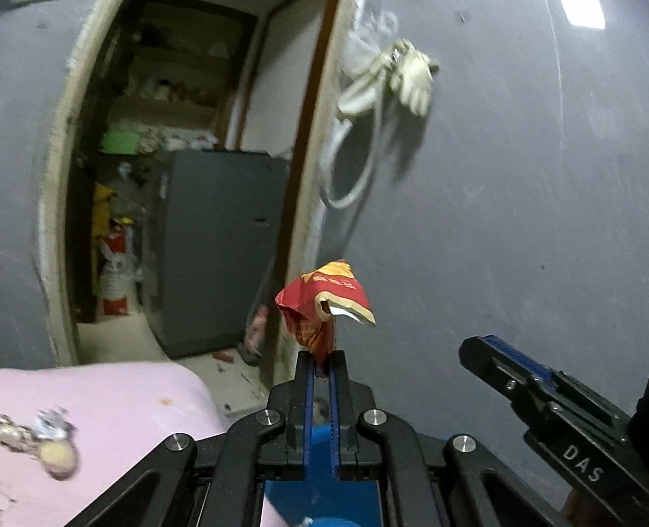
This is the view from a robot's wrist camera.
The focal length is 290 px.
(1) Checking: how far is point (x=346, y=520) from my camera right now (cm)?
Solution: 41.8cm
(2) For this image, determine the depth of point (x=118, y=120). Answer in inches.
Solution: 51.3in
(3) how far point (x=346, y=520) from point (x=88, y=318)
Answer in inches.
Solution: 58.9in
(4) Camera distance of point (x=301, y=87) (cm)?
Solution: 118.4cm
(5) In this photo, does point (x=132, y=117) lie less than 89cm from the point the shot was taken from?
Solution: nope
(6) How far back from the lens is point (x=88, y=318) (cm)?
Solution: 113.7cm
